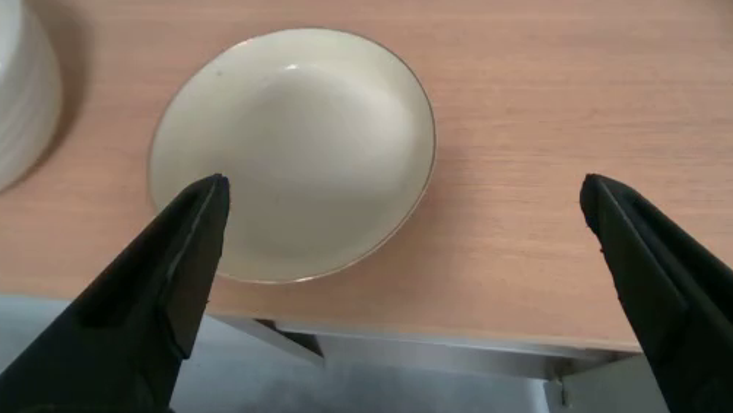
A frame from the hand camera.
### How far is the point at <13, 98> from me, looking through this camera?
9.7 in

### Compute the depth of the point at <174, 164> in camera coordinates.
10.3 in

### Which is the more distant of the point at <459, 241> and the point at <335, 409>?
the point at <335, 409>

